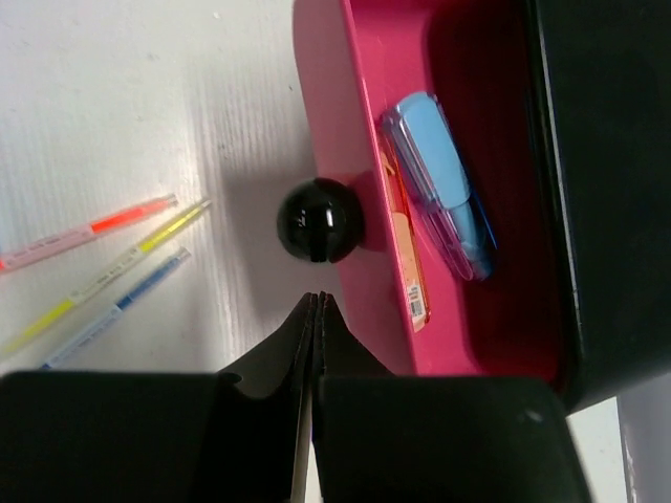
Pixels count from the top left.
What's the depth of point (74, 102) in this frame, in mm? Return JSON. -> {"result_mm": 247}
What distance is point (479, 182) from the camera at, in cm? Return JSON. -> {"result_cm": 17.2}
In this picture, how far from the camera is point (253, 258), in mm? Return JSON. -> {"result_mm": 285}
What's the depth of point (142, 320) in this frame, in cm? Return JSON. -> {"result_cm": 25.9}
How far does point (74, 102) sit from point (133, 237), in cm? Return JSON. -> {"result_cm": 8.8}
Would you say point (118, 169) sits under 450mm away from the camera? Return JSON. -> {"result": true}
